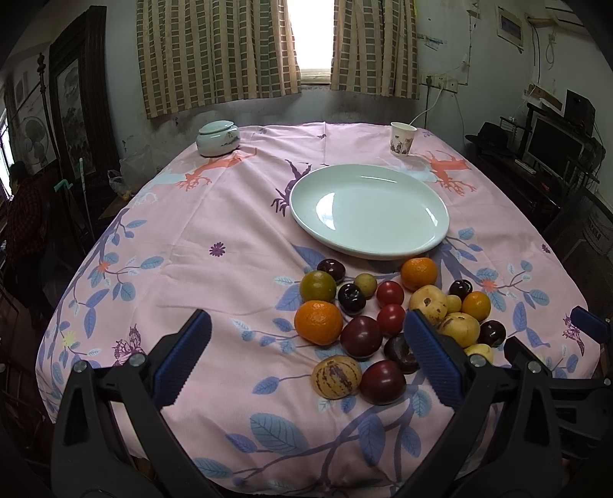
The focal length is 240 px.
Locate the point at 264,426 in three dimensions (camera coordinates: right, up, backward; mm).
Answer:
(-35, -151, -149)

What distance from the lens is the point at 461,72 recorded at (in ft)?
2.899

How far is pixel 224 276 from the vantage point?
288mm

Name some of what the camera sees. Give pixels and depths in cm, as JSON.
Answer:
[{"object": "lidded ceramic jar", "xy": [218, 137], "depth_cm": 58.6}, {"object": "striped melon", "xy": [336, 377], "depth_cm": 16.1}, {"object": "paper cup", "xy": [402, 138], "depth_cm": 53.2}, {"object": "empty white plate", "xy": [369, 210], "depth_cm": 37.8}]

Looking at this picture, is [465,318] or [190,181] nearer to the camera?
[465,318]

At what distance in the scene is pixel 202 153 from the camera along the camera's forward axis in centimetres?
61.9

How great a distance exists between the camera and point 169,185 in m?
0.492

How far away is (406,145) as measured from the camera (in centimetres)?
54.3

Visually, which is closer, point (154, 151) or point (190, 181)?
point (190, 181)

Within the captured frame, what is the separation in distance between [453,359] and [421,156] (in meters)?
0.621

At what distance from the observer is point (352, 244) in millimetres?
318

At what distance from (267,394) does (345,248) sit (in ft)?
0.591

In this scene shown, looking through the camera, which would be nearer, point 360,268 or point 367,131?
point 360,268

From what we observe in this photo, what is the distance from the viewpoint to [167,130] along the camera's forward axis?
1.162 metres

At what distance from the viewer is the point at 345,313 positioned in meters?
0.242

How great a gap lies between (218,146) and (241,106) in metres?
0.728

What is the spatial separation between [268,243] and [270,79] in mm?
1021

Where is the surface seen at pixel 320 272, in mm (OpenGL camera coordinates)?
(15, -31, -247)
